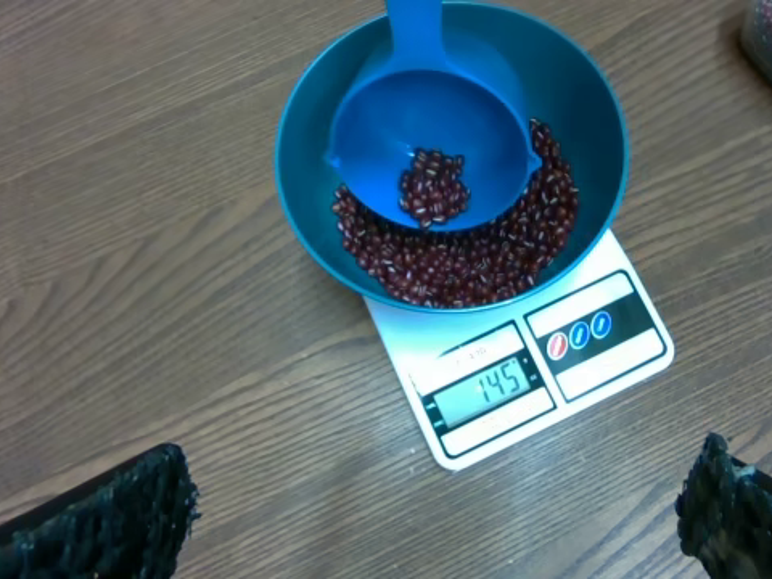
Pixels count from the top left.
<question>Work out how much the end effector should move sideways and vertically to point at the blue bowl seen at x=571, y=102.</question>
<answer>right: 6.6 cm, up: 4.0 cm</answer>
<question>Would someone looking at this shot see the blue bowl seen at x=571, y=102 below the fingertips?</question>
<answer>no</answer>
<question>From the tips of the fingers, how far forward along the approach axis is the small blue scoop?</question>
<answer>17.5 cm</answer>
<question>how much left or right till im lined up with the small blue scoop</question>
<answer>left: 0.3 cm</answer>
